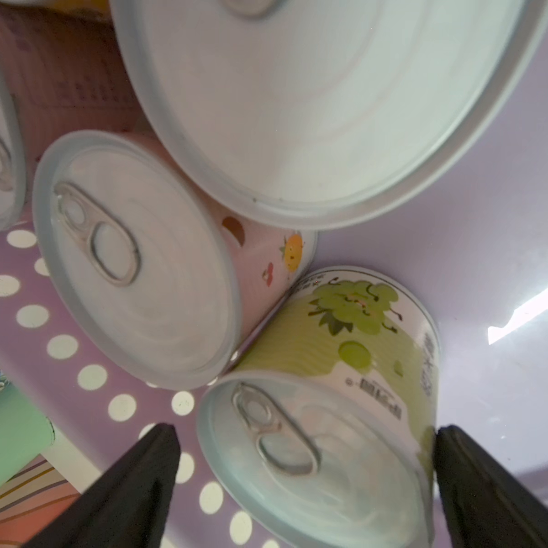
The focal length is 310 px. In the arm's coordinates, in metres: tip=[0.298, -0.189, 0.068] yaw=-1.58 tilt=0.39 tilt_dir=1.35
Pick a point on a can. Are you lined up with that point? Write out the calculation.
Can: at (316, 421)
Going straight down, the gripper lands at: (304, 442)
Error right in the picture ≈ 0.006 m
Error up in the picture ≈ 0.018 m
Picture right, in the arm's axes = (cos(yaw), sin(yaw)) = (cos(-1.58), sin(-1.58)) = (-0.009, -1.000)
Picture up, in the arm's axes = (-sin(yaw), cos(yaw)) = (1.000, -0.009)
Move = error right × picture right + error up × picture up = 0.006 × (-0.009, -1.000) + 0.018 × (1.000, -0.009) = (0.018, -0.006) m
New position = tip + move = (0.298, -0.189) + (0.018, -0.006) = (0.316, -0.195) m
Distance to move = √(0.018² + (-0.006)²) = 0.019 m
Lined up (within 0.02 m)? 0.019 < 0.02, so yes
